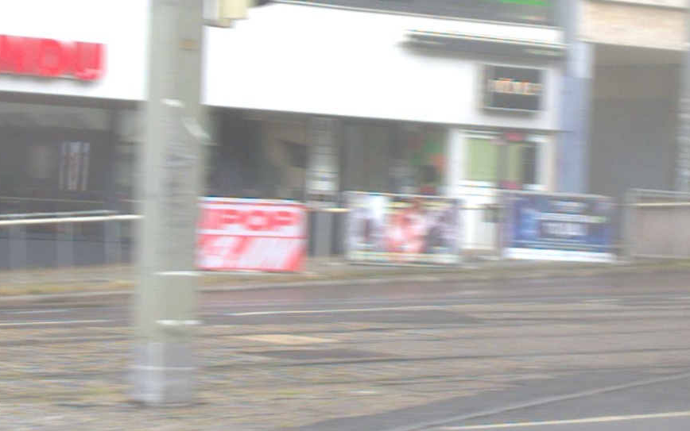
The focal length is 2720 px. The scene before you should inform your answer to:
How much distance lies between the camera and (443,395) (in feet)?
54.8

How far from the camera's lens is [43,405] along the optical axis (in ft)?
52.6

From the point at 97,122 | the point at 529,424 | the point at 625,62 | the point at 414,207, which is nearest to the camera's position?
the point at 529,424

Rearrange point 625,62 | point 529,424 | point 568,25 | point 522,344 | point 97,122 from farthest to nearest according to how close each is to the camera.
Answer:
point 625,62, point 568,25, point 97,122, point 522,344, point 529,424

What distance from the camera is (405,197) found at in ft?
116

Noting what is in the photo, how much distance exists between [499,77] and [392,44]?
2010 millimetres

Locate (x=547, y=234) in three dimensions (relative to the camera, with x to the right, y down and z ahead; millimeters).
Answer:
(2712, 250, 36822)

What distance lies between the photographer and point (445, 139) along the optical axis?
134 feet

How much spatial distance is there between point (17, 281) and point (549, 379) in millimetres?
15887

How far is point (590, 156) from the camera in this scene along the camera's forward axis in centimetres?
4113

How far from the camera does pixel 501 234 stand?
36.4 m

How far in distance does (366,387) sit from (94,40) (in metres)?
19.5

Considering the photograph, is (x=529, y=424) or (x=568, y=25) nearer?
(x=529, y=424)

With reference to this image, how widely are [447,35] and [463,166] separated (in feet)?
6.85

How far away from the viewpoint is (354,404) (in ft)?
53.3

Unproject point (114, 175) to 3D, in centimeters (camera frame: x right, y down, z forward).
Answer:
(-324, -57, 3829)

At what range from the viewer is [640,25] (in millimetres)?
41647

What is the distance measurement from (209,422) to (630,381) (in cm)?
384

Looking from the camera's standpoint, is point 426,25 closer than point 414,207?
No

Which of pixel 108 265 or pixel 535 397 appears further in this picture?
pixel 108 265

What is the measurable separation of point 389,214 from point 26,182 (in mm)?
5520

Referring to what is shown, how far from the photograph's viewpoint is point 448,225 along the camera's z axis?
3593 cm

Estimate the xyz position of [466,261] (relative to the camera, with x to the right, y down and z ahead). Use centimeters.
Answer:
(159, 60, 3598)
